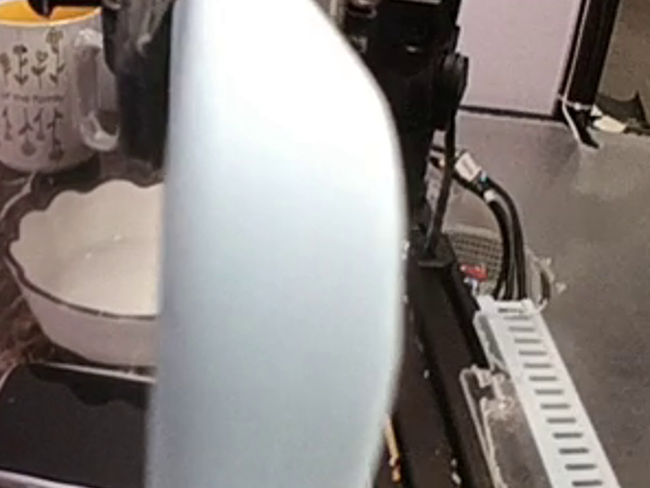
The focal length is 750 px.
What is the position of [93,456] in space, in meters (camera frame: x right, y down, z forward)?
(-0.098, 0.092, 0.303)

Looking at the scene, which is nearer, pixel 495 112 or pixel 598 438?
pixel 598 438

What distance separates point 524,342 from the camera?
43.7 centimetres

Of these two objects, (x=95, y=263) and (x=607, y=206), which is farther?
(x=607, y=206)

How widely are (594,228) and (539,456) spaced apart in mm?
270

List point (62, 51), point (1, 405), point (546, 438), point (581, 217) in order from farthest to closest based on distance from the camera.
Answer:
point (581, 217) → point (62, 51) → point (546, 438) → point (1, 405)

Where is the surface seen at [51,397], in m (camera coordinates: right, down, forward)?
(-0.125, 0.071, 0.326)

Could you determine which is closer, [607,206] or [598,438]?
[598,438]

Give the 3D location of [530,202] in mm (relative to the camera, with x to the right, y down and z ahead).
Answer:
(167, -33, 596)

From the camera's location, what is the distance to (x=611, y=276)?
51.7cm

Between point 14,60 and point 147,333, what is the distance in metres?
0.249

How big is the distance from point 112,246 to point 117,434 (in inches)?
6.01

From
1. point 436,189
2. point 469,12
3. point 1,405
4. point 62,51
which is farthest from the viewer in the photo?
point 469,12

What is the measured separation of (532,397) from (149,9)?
0.357 metres

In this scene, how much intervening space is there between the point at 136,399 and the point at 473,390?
0.579ft

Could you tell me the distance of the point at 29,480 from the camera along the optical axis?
0.285 meters

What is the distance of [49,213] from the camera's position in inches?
16.19

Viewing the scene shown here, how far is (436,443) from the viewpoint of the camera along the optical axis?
1.183ft

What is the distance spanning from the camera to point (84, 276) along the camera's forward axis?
0.413 meters

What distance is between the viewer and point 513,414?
1.251 feet

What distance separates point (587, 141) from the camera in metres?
0.738

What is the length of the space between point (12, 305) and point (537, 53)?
577 millimetres

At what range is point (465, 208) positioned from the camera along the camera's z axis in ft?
1.864
